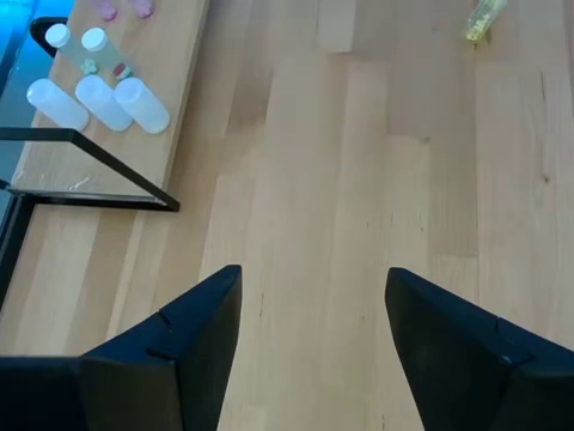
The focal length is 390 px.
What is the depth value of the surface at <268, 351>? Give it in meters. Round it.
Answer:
0.38
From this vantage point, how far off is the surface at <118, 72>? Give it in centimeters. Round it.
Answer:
46
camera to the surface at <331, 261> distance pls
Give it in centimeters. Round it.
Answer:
40
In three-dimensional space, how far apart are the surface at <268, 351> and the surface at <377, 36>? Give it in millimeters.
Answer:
389
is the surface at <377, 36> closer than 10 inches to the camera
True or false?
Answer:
false
